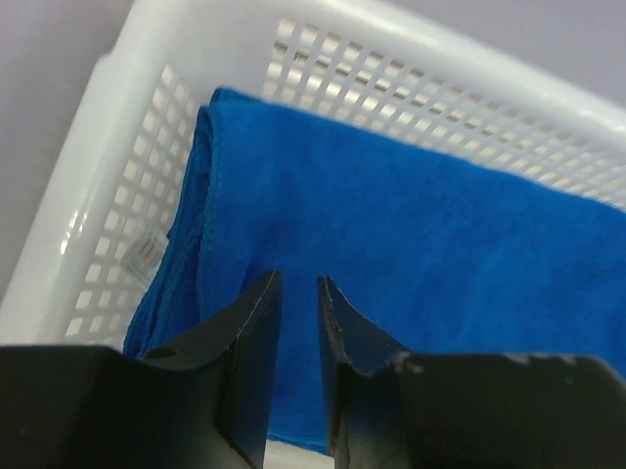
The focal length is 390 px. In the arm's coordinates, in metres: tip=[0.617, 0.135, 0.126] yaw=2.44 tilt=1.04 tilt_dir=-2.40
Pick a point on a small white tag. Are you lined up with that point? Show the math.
Small white tag: pixel (140, 263)
Spot straight below the gripper: (282, 285)
Offset right in the picture ~ -0.065 m
Offset up in the picture ~ 0.008 m
Picture right, in the arm's axes = (cos(yaw), sin(yaw)) = (cos(2.44), sin(2.44)) = (-0.764, 0.645)
Picture up, in the arm's axes = (-sin(yaw), cos(yaw)) = (-0.645, -0.764)
Move = offset right * picture right + offset up * picture up = -0.065 * (-0.764, 0.645) + 0.008 * (-0.645, -0.764) = (0.045, -0.048) m
Target = tip + move = (0.617, 0.135) + (0.045, -0.048) = (0.662, 0.087) m
Distance to move = sqrt(0.045**2 + (-0.048)**2) = 0.066 m
Lined up (within 0.02 m)? 0.066 >= 0.02, so no
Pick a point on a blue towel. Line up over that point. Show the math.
Blue towel: pixel (462, 256)
Spot straight below the gripper: (282, 285)
Offset right in the picture ~ 0.102 m
Offset up in the picture ~ 0.018 m
Picture right, in the arm's axes = (cos(yaw), sin(yaw)) = (cos(2.44), sin(2.44)) = (-0.764, 0.645)
Picture up, in the arm's axes = (-sin(yaw), cos(yaw)) = (-0.645, -0.764)
Move = offset right * picture right + offset up * picture up = 0.102 * (-0.764, 0.645) + 0.018 * (-0.645, -0.764) = (-0.090, 0.052) m
Target = tip + move = (0.617, 0.135) + (-0.090, 0.052) = (0.527, 0.187) m
Distance to move = sqrt((-0.090)**2 + 0.052**2) = 0.104 m
Lined up to begin with (within 0.02 m)? 0.104 >= 0.02, so no
